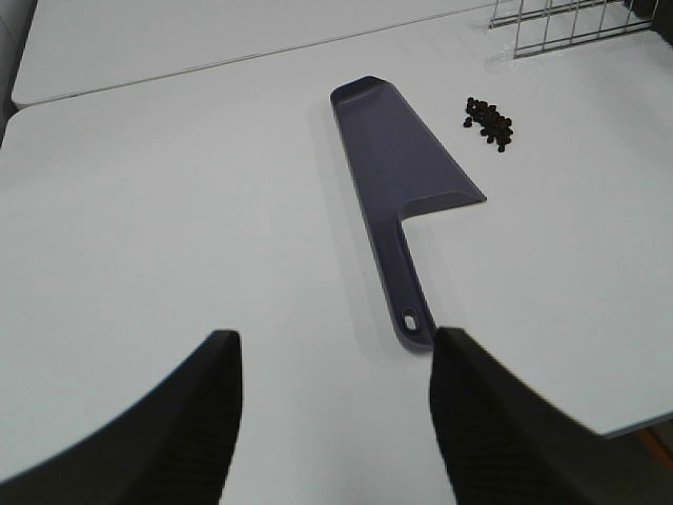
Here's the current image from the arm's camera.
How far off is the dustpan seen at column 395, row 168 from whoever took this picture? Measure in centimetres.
53.1 cm.
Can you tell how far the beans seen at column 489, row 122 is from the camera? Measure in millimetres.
565 mm.
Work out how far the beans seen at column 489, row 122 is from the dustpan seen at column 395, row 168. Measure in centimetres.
12.3 cm.
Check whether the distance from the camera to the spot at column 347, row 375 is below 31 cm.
No.
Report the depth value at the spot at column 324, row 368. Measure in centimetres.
39.7 cm.
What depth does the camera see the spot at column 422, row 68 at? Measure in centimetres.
64.9 cm.
